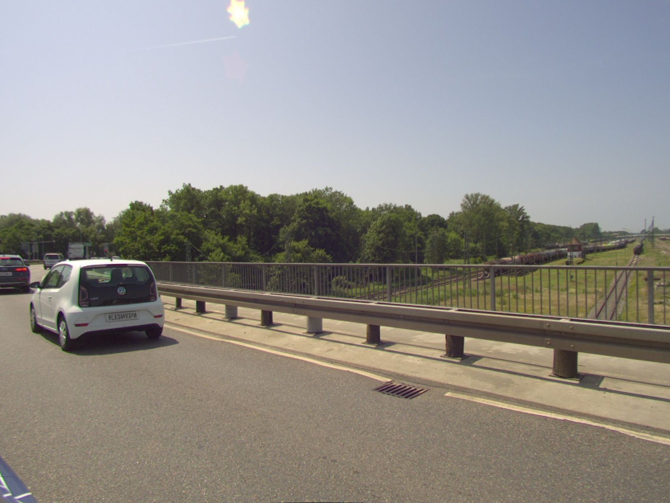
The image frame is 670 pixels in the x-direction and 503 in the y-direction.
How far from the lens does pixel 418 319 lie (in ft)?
178

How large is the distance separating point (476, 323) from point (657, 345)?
1688 cm

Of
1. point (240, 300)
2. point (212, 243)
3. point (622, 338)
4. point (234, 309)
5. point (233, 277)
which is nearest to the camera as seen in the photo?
point (240, 300)

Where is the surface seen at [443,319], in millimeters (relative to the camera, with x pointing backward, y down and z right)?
(-53529, 8335, 13661)

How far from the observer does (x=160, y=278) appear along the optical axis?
7224 millimetres

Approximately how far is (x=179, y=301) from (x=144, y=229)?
246ft

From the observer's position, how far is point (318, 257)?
79.2 metres

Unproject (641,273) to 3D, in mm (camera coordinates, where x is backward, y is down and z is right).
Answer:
(-6532, 319, 4649)

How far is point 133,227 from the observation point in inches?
2947

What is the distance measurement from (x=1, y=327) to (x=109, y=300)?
538 centimetres

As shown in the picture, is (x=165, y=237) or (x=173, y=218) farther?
(x=173, y=218)

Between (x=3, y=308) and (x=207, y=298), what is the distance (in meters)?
8.42

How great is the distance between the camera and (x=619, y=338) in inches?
1656

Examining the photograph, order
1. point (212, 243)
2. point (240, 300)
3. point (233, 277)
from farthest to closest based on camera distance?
point (212, 243) > point (233, 277) > point (240, 300)

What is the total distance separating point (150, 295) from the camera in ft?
20.1

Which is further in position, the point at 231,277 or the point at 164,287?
the point at 231,277

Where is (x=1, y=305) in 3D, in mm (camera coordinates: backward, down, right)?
(-13628, 1754, -11221)

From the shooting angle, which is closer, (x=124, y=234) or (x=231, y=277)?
(x=231, y=277)

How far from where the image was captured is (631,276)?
657cm

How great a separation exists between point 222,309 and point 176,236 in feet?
221

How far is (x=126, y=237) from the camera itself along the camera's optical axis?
7123 cm

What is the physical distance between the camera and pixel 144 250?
225 ft

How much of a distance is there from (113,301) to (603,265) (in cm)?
751
